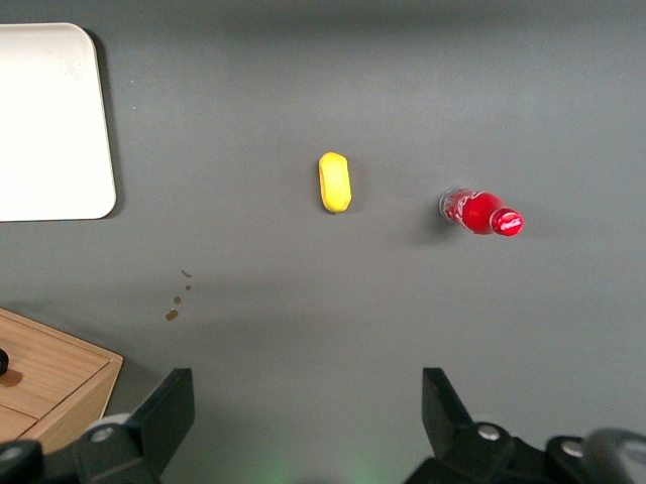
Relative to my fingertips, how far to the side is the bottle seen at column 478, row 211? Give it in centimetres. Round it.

18 centimetres right

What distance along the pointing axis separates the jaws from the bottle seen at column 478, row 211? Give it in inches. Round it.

around 12 inches

